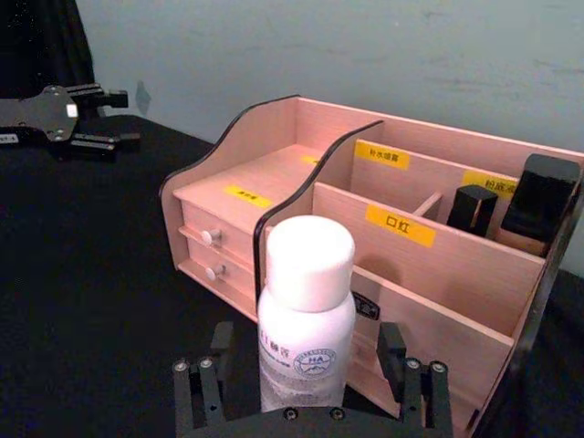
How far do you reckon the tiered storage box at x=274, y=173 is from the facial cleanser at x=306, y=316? 22.4 cm or so.
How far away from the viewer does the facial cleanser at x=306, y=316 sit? I'd say 14.2 cm.
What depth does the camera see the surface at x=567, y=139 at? Estimated at 32.4 cm.
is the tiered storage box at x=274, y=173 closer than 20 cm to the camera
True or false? False
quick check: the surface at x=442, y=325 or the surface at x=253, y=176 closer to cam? The surface at x=442, y=325 is nearer.
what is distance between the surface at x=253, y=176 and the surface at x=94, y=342 It comes to 19.1 cm.
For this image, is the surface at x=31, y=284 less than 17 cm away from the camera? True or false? False
